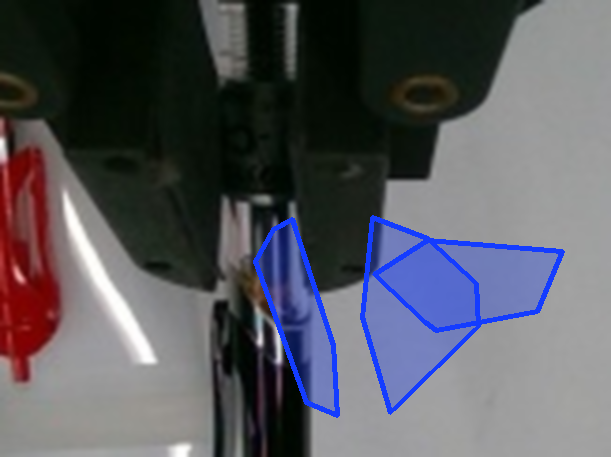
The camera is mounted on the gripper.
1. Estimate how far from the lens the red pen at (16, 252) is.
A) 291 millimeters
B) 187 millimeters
B)
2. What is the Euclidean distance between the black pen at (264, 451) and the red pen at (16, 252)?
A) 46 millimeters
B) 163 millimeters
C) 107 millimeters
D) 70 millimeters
C)
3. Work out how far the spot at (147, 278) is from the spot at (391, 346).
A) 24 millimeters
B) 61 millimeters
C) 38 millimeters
B)
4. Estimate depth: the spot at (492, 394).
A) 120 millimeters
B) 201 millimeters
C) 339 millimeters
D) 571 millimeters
B)
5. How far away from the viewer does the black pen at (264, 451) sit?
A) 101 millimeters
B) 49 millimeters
A)
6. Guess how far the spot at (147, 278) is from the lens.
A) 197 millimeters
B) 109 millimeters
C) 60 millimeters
A)
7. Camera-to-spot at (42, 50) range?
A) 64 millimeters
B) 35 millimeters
A)
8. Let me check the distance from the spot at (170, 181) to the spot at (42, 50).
18 millimeters.
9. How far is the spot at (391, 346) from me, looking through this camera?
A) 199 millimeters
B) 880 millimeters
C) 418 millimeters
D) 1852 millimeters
A)
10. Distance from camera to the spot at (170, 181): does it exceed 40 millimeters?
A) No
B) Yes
B)
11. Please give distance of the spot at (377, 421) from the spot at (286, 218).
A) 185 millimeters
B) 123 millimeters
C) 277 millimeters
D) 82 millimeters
B)
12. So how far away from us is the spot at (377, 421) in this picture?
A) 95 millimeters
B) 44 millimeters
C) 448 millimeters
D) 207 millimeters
D)
